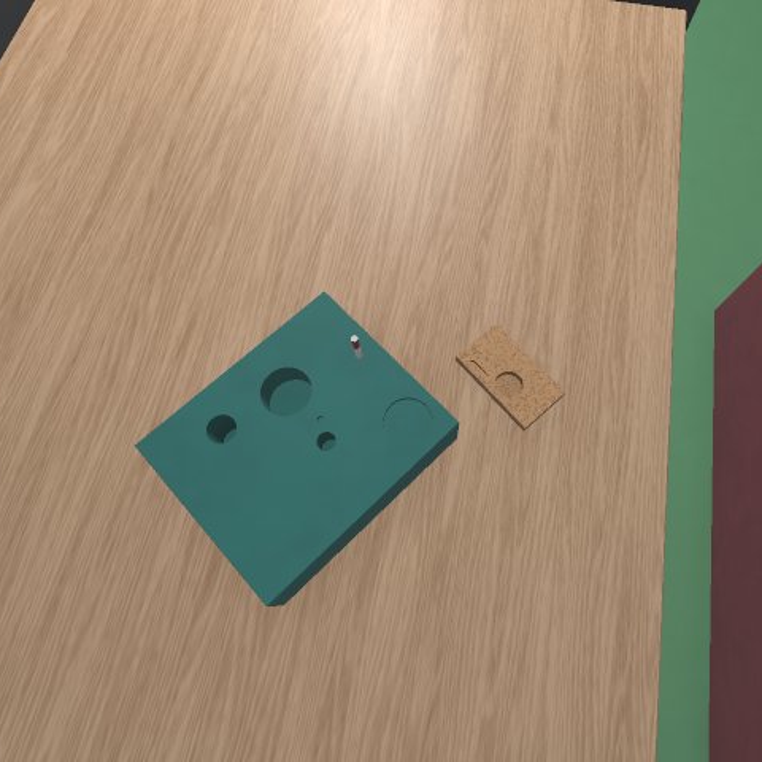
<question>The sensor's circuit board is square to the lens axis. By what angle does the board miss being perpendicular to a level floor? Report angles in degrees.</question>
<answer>69 degrees.</answer>
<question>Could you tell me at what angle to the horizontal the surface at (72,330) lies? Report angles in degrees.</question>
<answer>0 degrees.</answer>
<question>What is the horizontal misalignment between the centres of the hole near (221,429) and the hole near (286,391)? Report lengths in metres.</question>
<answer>0.060 m.</answer>
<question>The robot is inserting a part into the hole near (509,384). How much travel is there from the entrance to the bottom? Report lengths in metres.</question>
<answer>0.009 m.</answer>
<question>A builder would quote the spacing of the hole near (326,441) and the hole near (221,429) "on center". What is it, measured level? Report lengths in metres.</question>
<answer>0.087 m.</answer>
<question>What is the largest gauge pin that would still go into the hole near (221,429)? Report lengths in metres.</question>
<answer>0.025 m.</answer>
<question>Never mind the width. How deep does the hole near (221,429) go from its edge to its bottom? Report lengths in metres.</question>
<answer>0.043 m.</answer>
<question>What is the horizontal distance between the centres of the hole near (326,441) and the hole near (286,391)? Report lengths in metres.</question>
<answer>0.056 m.</answer>
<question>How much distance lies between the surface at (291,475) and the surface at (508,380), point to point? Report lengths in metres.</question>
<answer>0.216 m.</answer>
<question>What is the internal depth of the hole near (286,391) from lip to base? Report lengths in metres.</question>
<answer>0.030 m.</answer>
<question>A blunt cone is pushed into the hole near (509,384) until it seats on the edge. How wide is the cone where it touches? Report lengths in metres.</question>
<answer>0.026 m.</answer>
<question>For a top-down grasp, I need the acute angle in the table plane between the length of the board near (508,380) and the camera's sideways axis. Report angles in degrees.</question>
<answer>51 degrees.</answer>
